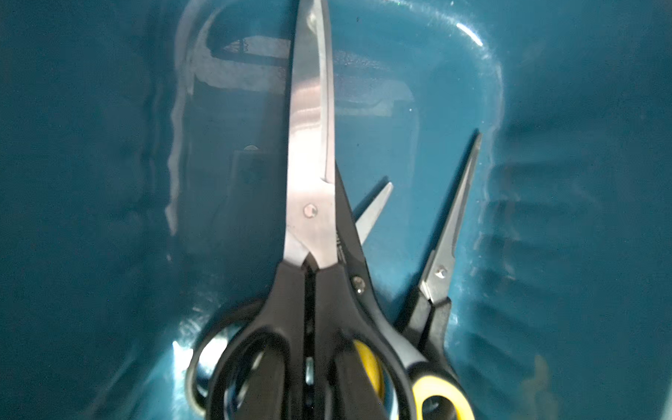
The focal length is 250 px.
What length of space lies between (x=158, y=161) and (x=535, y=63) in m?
0.15

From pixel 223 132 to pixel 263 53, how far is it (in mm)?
32

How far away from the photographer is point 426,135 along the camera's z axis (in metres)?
0.12

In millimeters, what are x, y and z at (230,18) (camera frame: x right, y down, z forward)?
(-39, -67, 89)

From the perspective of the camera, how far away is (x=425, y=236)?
0.12 metres

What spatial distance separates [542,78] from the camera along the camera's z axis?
10.4 cm

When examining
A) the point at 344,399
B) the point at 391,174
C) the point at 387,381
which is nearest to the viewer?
the point at 344,399

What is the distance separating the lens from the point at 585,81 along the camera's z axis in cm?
9.4

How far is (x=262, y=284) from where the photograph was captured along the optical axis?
0.375 ft

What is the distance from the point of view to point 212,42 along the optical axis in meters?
0.09

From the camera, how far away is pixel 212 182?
0.328 ft

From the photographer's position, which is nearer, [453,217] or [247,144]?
[247,144]

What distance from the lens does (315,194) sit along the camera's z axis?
10.0cm

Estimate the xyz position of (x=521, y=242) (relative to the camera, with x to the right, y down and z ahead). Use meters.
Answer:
(0.084, 0.014, 0.119)

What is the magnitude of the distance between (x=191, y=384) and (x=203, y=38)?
13.3cm

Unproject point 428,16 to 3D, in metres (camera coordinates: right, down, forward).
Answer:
(0.038, -0.075, 0.105)

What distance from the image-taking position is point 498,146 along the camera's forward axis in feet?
0.40

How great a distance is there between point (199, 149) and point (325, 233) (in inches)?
2.33

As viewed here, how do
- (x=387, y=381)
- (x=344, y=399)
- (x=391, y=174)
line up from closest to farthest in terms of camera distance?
(x=344, y=399)
(x=387, y=381)
(x=391, y=174)

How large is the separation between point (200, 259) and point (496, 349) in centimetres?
14.7

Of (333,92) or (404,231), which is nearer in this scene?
(333,92)

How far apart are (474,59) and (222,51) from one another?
0.11m

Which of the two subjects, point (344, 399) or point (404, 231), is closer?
point (344, 399)
